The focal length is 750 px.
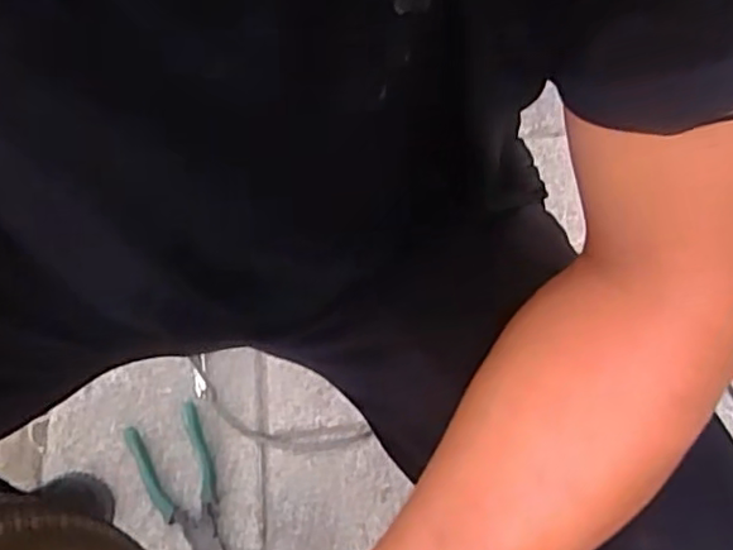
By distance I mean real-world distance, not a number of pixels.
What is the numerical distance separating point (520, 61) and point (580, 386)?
12.7cm

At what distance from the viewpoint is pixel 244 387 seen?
90.1 cm

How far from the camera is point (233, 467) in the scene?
863 millimetres

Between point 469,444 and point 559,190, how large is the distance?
0.894 ft

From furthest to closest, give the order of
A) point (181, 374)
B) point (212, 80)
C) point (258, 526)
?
point (181, 374)
point (258, 526)
point (212, 80)

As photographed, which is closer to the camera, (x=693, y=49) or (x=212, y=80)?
(x=693, y=49)

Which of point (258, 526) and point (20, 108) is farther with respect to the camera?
point (258, 526)

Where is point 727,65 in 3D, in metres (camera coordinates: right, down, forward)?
(0.116, -0.068, 0.234)

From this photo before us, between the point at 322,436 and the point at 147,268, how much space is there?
541mm

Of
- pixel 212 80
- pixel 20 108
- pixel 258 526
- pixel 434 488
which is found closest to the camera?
pixel 212 80

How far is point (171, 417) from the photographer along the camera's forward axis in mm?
892

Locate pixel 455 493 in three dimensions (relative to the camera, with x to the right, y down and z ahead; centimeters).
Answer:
(3.7, 9.1, 30.8)

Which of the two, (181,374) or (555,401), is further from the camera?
(181,374)

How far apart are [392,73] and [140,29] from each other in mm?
80

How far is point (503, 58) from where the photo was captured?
0.816ft

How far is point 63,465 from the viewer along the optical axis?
0.869 m

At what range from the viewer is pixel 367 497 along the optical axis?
826 millimetres

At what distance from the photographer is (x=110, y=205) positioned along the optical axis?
0.325 metres

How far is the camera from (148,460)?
866 millimetres

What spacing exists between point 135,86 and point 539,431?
196 mm

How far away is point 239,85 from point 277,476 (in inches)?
26.15

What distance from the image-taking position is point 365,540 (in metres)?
0.806

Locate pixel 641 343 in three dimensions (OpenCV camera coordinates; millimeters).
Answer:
(106, 26, 282)
